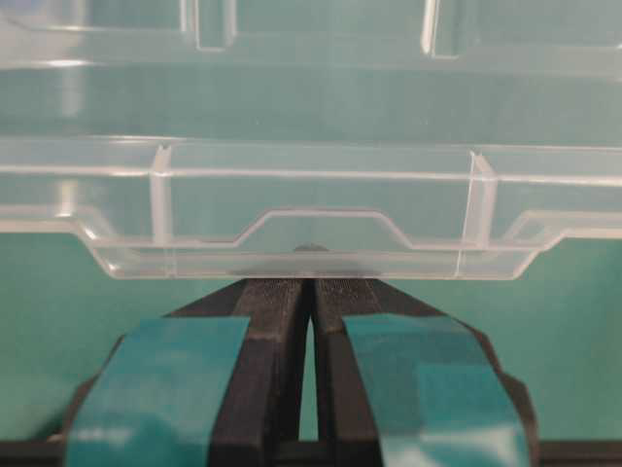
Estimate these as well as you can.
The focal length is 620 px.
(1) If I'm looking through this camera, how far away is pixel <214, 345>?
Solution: 8.1 cm, roughly.
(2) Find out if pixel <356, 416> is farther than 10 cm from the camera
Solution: no
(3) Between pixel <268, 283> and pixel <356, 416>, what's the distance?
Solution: The distance is about 4.6 cm.
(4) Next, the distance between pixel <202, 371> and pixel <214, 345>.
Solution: Somewhere around 0.6 cm.
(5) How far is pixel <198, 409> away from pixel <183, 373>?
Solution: Roughly 0.7 cm in a straight line.
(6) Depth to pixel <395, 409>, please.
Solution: The depth is 6.9 cm.
